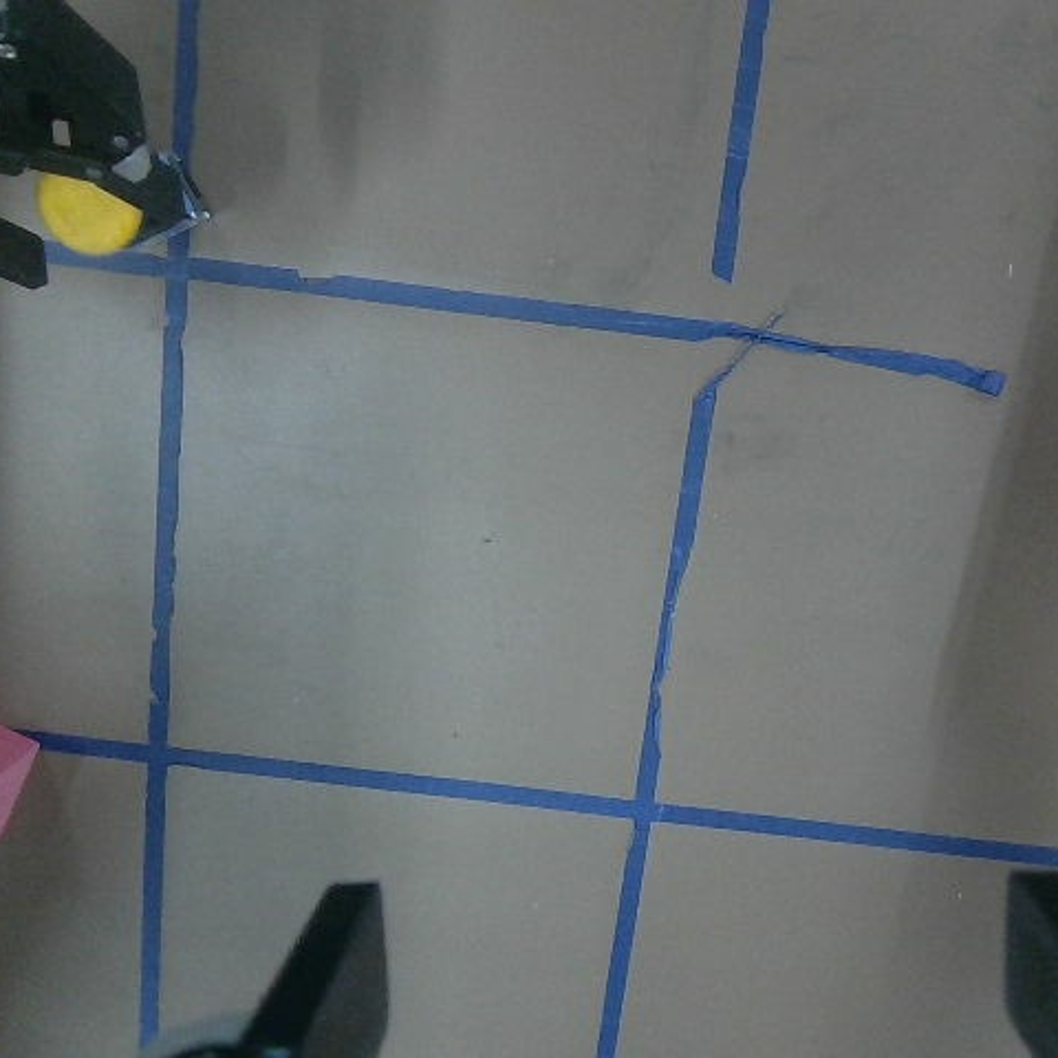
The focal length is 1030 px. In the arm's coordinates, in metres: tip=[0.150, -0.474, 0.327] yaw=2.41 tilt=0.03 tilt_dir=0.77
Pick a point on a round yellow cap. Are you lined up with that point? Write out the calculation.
Round yellow cap: pixel (87, 219)
Spot straight below the gripper: (641, 550)
Error right in the picture ≈ -0.204 m
Error up in the picture ≈ 0.143 m
Picture right, in the arm's axes = (cos(yaw), sin(yaw)) = (cos(2.41), sin(2.41)) = (-0.744, 0.668)
Picture up, in the arm's axes = (-sin(yaw), cos(yaw)) = (-0.668, -0.744)
Move = error right * picture right + error up * picture up = -0.204 * (-0.744, 0.668) + 0.143 * (-0.668, -0.744) = (0.056, -0.243) m
Target = tip + move = (0.150, -0.474) + (0.056, -0.243) = (0.206, -0.717) m
Distance to move = sqrt(0.056^2 + (-0.243)^2) = 0.249 m
Lined up (within 0.02 m)? 0.249 >= 0.02, so no
